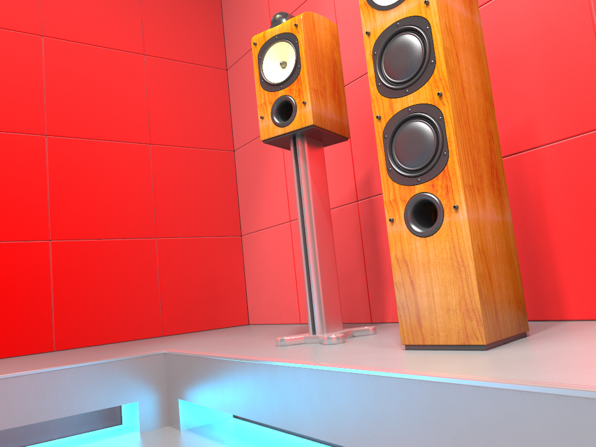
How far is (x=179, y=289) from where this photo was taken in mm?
2684

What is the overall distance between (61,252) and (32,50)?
98 centimetres

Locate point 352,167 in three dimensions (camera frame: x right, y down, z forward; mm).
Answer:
(228, -233, 2167)

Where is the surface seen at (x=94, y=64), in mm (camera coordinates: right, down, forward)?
(-1034, -809, 2624)

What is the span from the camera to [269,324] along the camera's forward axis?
271 centimetres

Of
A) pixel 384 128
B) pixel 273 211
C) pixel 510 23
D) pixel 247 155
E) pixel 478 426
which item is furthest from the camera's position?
pixel 247 155

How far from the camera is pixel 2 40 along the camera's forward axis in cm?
239

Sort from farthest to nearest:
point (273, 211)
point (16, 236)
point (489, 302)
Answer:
point (273, 211), point (16, 236), point (489, 302)

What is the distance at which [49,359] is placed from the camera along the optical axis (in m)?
1.92

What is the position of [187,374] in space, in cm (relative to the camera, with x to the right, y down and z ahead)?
(-35, 47, 162)

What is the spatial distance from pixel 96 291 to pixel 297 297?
95 cm

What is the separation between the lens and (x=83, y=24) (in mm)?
2624

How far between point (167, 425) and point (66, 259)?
1044 mm

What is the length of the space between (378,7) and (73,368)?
1.37m

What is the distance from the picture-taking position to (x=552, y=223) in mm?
1471

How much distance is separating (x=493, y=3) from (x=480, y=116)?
24.9 inches

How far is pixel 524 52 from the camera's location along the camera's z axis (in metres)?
1.54

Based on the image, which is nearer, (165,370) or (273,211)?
(165,370)

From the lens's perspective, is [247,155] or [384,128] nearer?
[384,128]

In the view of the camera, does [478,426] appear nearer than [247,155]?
Yes

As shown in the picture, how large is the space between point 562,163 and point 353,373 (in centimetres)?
91

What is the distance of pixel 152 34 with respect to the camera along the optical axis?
2836mm

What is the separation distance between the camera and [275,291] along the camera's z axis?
2.66 metres
